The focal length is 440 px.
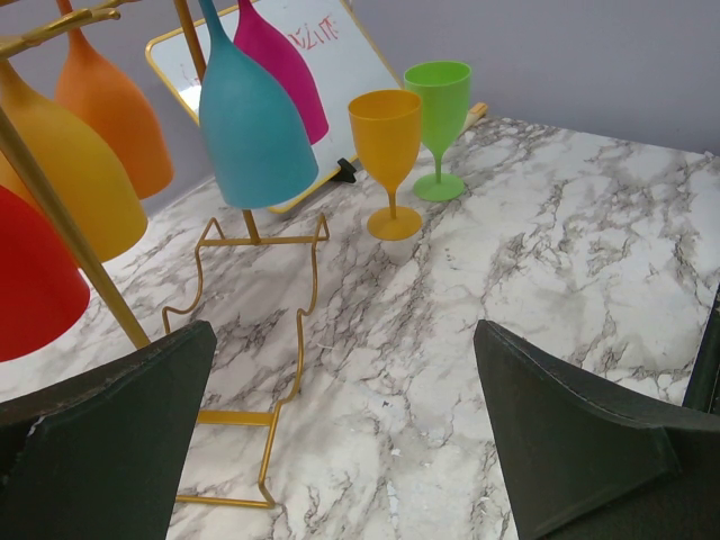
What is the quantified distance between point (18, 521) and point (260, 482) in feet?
0.92

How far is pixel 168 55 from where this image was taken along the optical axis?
0.58 meters

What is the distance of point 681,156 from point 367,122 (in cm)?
49.3

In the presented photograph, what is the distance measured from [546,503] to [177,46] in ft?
2.21

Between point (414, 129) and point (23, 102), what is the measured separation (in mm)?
349

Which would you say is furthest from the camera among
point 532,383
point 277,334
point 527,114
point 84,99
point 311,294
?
point 527,114

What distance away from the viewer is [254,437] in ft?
1.30

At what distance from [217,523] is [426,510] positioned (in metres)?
0.17

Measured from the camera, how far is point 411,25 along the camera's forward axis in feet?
2.70

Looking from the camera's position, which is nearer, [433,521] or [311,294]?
[433,521]

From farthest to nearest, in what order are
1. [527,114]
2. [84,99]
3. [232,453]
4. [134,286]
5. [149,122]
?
1. [527,114]
2. [134,286]
3. [232,453]
4. [149,122]
5. [84,99]

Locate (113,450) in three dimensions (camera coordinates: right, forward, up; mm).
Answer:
(-51, 89, -36)

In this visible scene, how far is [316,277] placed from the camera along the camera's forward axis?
0.54 meters

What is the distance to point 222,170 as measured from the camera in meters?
0.35

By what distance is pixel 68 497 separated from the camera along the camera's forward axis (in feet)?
0.25

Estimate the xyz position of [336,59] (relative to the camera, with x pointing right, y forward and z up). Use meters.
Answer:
(-0.043, 0.710, 0.351)

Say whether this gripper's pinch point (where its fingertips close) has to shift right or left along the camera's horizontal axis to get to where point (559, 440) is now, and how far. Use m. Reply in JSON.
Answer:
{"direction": "right", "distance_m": 0.046}

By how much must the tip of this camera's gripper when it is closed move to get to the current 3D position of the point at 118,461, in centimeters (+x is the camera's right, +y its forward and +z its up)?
(-4.5, -5.8, -2.0)

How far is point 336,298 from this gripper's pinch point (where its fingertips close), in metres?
0.36

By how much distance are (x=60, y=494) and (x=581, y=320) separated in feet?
1.52

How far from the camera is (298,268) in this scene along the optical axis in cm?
55.9

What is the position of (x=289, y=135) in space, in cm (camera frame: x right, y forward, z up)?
(-5.8, 34.7, 11.1)

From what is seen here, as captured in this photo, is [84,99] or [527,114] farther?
[527,114]

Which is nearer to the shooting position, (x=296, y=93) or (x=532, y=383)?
(x=532, y=383)

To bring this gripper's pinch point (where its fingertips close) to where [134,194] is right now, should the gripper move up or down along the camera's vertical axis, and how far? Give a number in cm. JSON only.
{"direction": "up", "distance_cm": 8.2}

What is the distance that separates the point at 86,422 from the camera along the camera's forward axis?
8.1 cm

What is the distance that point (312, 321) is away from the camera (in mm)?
491
